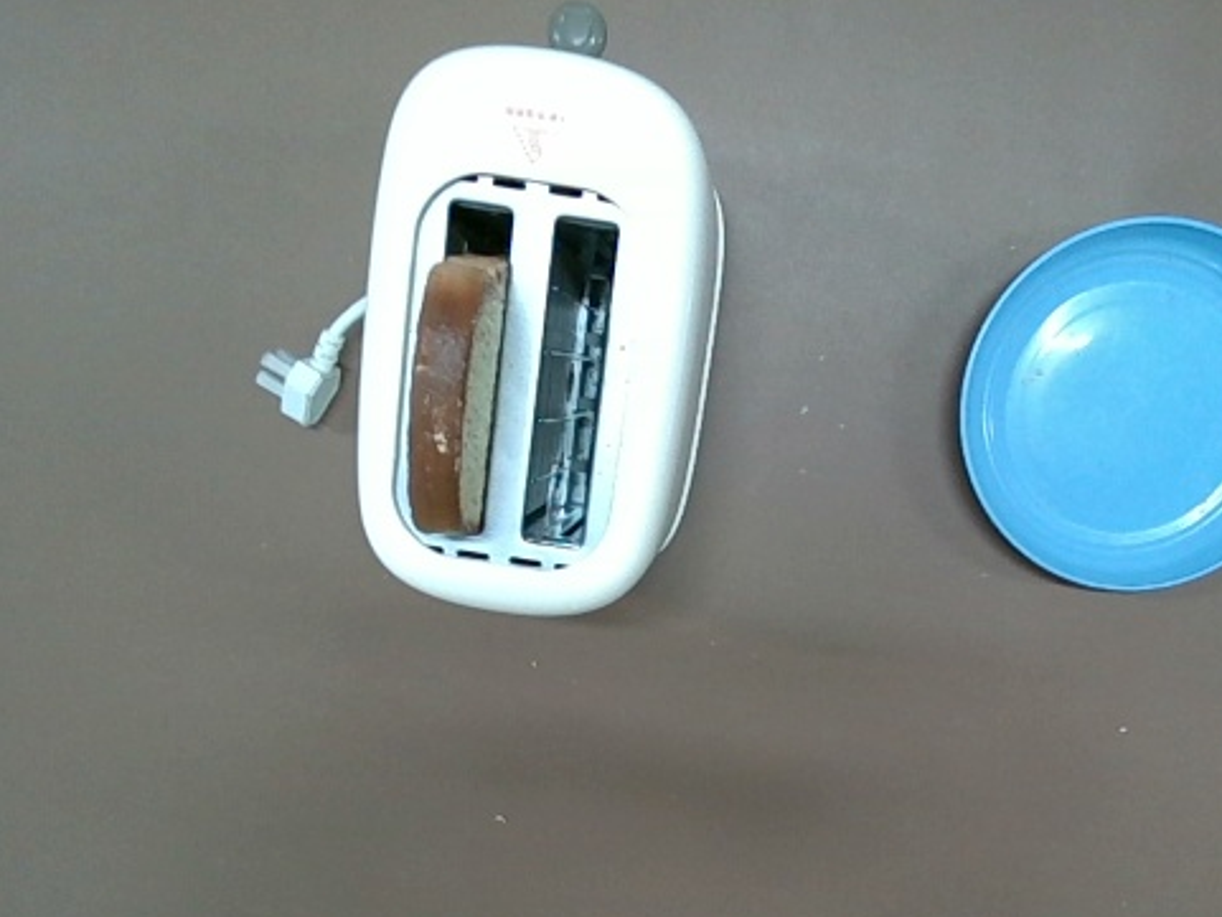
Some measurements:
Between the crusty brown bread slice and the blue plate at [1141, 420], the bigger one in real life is the blue plate.
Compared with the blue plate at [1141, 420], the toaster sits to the left in the photo.
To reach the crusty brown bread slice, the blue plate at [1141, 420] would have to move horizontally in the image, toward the left.
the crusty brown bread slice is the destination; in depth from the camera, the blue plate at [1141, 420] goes closer
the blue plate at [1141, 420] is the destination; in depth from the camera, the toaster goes farther
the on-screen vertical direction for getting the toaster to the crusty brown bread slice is down
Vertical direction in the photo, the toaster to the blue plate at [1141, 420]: down.
